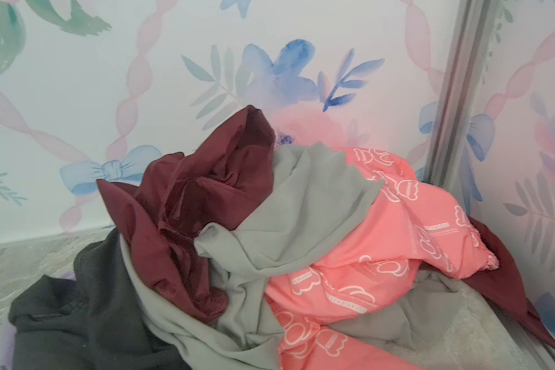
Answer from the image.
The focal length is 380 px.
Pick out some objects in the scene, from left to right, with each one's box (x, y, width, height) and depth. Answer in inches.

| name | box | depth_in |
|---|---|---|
| maroon cloth | [97, 106, 178, 217] | 14.0 |
| gray cloth | [328, 270, 138, 79] | 16.7 |

